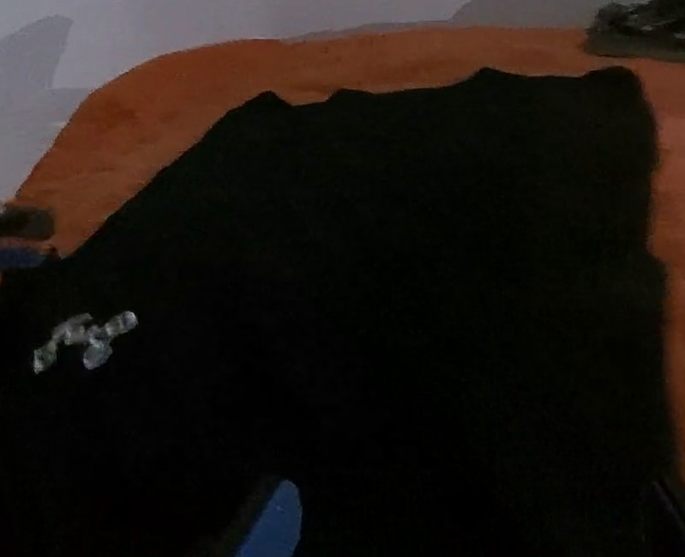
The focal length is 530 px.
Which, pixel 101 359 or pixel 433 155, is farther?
pixel 433 155

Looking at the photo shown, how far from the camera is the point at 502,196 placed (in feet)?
1.085

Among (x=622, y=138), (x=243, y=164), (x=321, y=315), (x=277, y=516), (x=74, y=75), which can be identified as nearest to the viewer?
(x=277, y=516)

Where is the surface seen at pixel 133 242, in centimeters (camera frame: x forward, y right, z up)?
(43.2, -18.3, 3.4)

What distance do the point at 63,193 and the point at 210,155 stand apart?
0.982 feet

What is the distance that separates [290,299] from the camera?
29.5 centimetres

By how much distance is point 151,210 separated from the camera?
480mm

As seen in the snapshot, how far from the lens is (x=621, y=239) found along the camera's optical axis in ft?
0.898

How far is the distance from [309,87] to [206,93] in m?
0.260

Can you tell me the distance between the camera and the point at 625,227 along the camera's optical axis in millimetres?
283

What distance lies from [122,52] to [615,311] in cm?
108.7

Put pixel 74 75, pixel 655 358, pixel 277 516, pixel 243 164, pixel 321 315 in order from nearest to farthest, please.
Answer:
pixel 277 516 → pixel 655 358 → pixel 321 315 → pixel 243 164 → pixel 74 75

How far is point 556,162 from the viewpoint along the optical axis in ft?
1.167

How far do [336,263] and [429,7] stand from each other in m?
0.945

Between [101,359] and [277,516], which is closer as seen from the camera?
[277,516]

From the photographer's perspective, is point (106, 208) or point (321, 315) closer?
point (321, 315)

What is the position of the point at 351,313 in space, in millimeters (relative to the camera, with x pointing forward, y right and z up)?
(272, 4, -18)

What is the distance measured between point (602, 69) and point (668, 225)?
30.1 cm

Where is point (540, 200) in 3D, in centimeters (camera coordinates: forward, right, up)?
(31.8, 12.4, 5.2)

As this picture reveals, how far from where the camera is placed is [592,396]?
0.632 feet

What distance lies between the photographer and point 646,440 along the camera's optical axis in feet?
0.559

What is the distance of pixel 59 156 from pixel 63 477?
2.500 feet

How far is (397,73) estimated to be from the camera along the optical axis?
65.5cm
